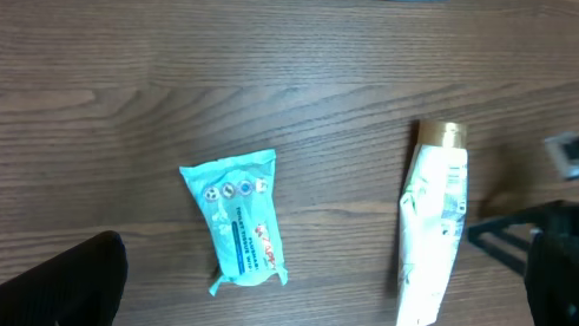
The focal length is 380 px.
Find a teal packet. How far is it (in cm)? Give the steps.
Pixel: (230, 182)
Opposite edges: (227, 159), (253, 285)
Size in the image = sqrt((253 - 227)**2 + (285 - 159)**2) = 129 px
Actual size ~ 11.7 cm
Depth = focal length * actual size / size in the image = 380 * 11.7 / 129 = 34.5 cm
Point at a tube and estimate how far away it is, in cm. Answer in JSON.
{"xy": [434, 194], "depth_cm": 39.0}
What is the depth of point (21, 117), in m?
0.335
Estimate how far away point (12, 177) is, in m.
0.331
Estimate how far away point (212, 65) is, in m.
0.371
